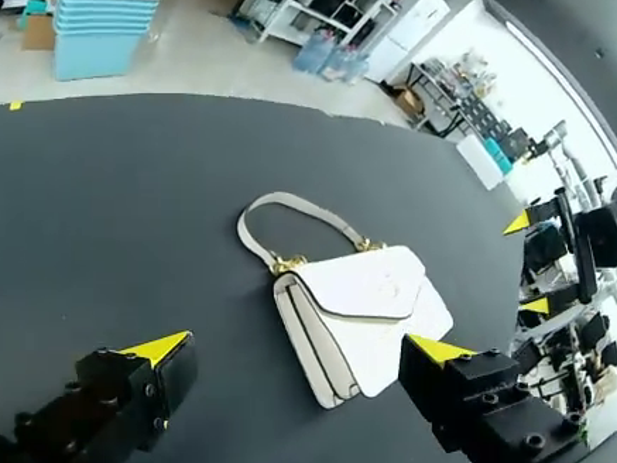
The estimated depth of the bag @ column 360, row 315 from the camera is 26 cm.
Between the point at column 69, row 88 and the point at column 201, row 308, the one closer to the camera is the point at column 201, row 308.
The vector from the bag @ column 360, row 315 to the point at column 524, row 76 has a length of 621 cm.
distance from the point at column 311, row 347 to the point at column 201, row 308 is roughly 10 cm
